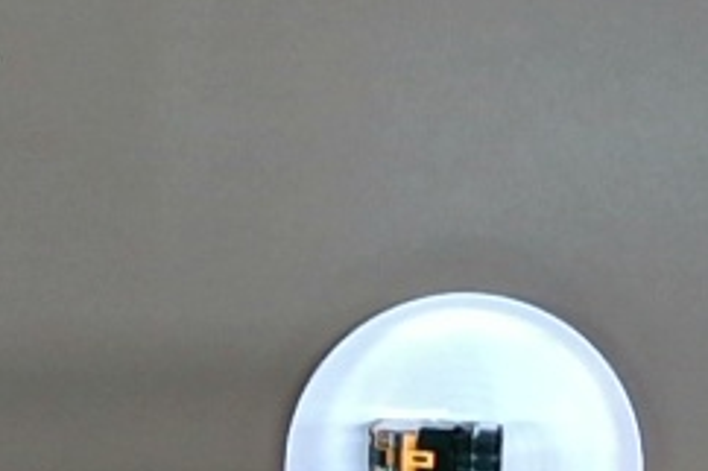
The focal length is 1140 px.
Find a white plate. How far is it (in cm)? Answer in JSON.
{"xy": [449, 355], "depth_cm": 59.1}
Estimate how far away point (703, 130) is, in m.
0.580
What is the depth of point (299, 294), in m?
0.592
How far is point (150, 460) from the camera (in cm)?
60.2
